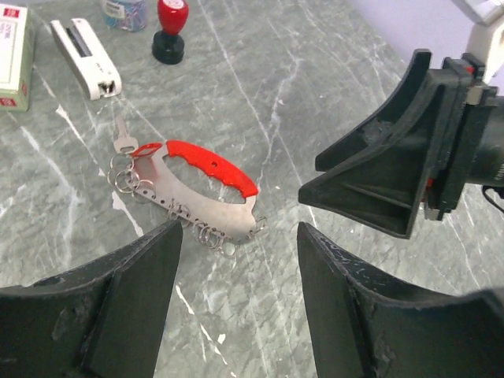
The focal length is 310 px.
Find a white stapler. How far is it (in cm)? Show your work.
Pixel: (87, 59)
Endpoints: (69, 26), (110, 97)
Apparent span = √((110 − 69)² + (97 − 26)²) = 82 px
Real span ≈ 9.3 cm
Distance from the camera = focal length × real span / apparent span = 310 × 9.3 / 82 = 35.2 cm
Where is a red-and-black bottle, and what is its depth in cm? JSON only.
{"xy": [171, 32], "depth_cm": 37.2}
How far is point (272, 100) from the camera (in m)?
0.439
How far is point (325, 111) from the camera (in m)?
0.466
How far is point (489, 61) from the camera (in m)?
0.163
